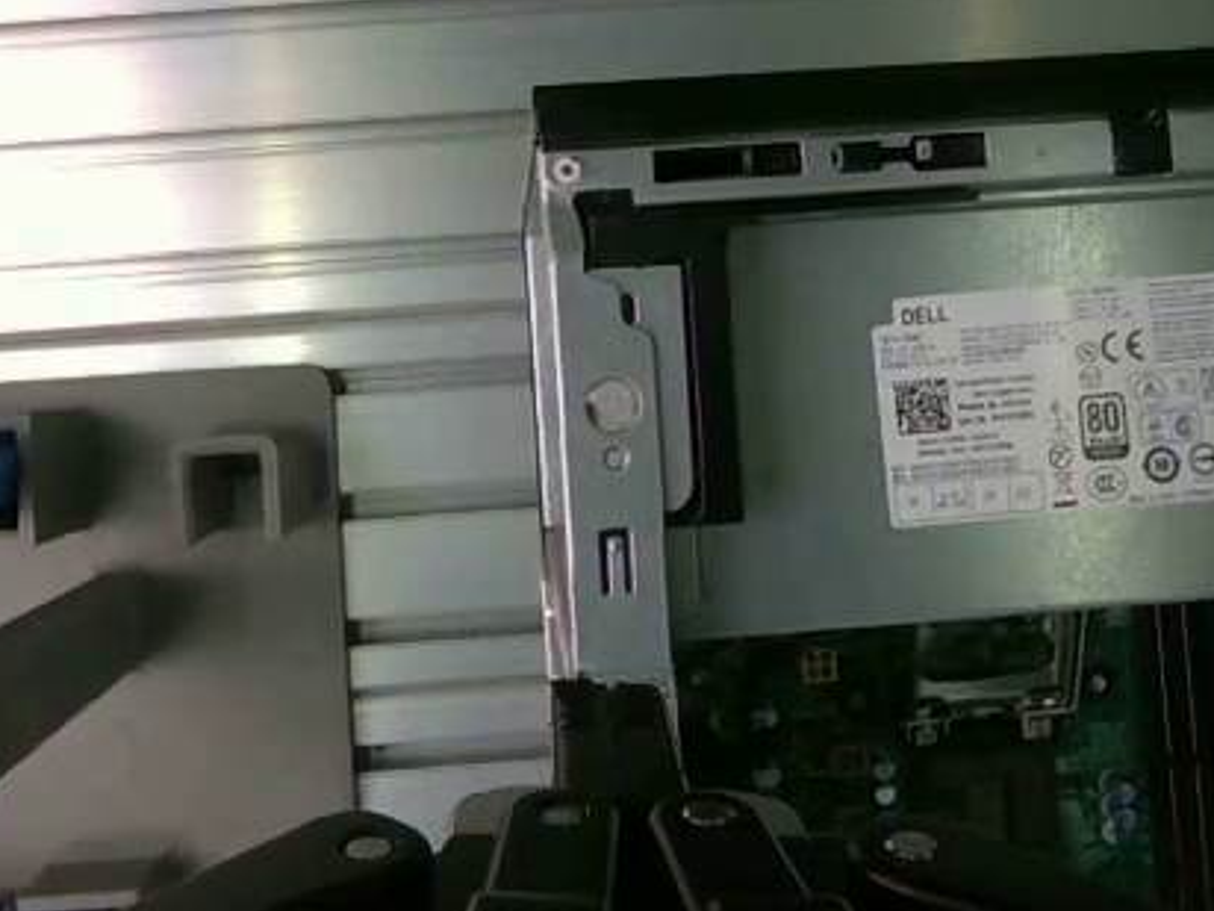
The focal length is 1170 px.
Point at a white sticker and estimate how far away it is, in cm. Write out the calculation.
Position in the image: (1109, 393)
Opposite edges: (1072, 289), (1091, 506)
Apparent size = √((1091 − 1072)² + (506 − 289)²) = 218 px
Physical size ≈ 4.1 cm
Distance = focal length × physical size / apparent size = 1170 × 4.1 / 218 = 22.0 cm
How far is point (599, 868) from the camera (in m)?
0.098
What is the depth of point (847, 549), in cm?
21.5
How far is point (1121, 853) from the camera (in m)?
0.351
